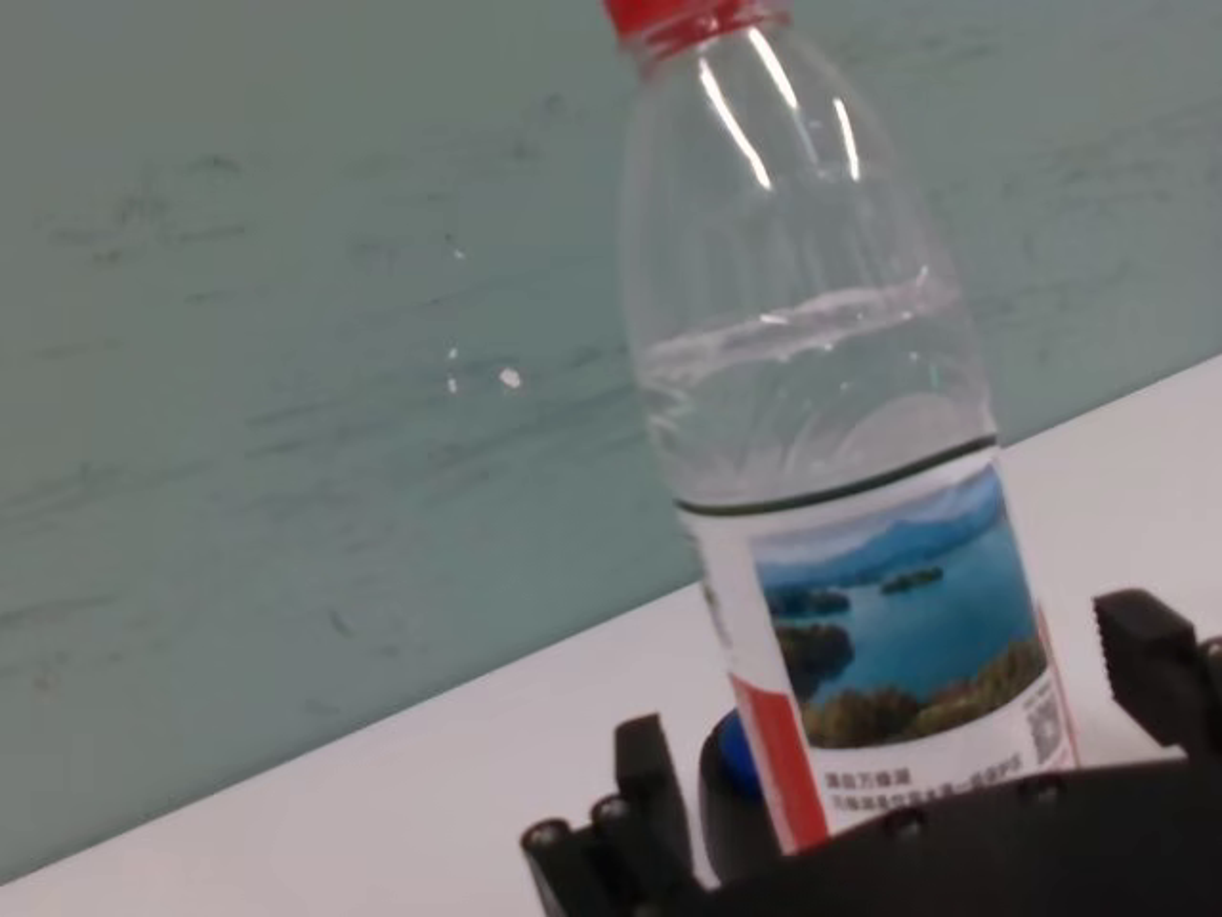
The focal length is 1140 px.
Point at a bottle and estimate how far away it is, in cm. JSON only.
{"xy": [808, 362], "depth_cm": 19.0}
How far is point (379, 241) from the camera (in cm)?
48.4
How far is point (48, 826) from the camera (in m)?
0.458
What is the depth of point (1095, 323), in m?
0.648
